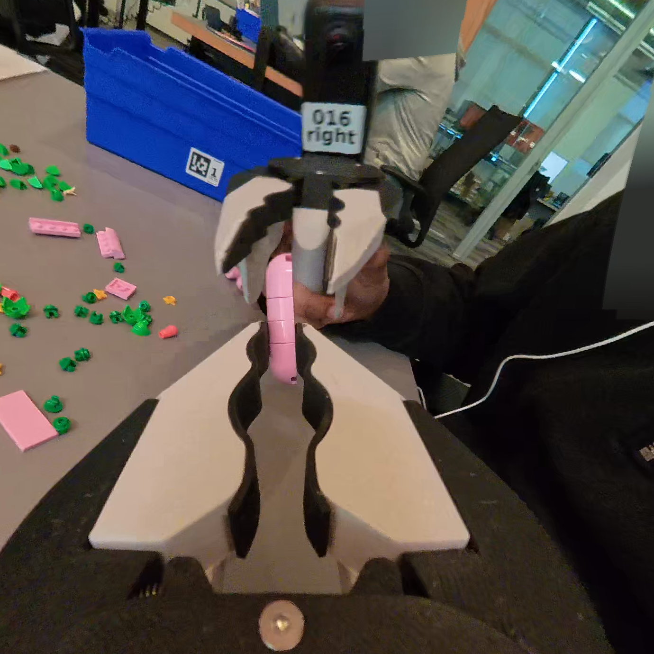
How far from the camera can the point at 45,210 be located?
0.303 meters

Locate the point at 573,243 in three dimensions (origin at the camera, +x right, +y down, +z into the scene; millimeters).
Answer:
(200, -66, 347)

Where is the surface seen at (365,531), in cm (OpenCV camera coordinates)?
(0.6, 3.6, 6.4)

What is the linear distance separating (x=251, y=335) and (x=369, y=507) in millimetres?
68

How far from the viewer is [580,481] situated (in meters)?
0.222

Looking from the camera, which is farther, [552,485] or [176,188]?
[176,188]

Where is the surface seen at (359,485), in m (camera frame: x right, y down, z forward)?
(0.006, 0.031, 0.072)

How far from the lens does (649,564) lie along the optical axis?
17.7 cm

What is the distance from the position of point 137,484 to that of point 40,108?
22.15 inches

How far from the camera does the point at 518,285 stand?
38.2 cm

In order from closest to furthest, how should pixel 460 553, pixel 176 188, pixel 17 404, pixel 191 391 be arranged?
pixel 460 553 < pixel 191 391 < pixel 17 404 < pixel 176 188

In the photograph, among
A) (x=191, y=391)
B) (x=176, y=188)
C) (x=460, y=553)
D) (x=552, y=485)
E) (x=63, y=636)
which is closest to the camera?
(x=63, y=636)

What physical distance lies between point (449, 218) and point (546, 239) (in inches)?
208.29

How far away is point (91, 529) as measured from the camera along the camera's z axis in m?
0.058

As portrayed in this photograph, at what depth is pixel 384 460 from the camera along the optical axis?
0.078 m

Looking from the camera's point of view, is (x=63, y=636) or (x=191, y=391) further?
(x=191, y=391)

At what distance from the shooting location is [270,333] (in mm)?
135

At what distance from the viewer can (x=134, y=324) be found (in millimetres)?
251

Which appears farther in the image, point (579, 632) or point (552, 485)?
point (552, 485)

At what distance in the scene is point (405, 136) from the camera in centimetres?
177.8

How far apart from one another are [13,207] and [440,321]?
392 millimetres

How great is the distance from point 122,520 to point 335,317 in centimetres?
17.3

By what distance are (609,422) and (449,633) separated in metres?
0.233
